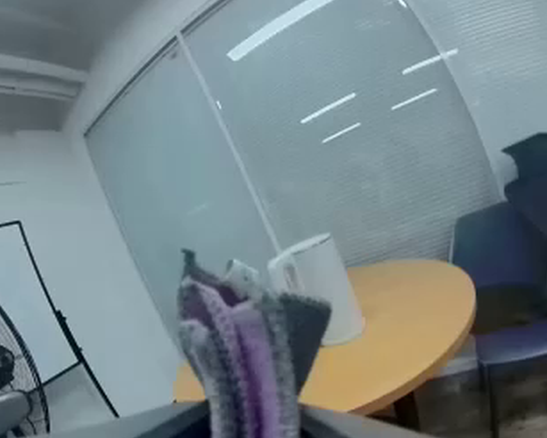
Q: Camera-to-point at (138,216) range? Round it.
A: About 176 cm.
Q: I'm wondering how far the point at (261,68) is from the point at (373,118). Round it.
A: About 62 cm.
Q: distance the point at (16,202) and the point at (250,77)
Round it.
A: About 170 cm.
